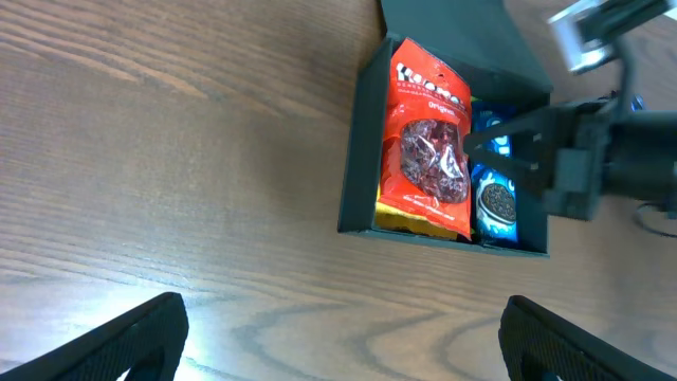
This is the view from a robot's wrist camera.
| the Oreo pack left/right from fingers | right by 16.4 cm |
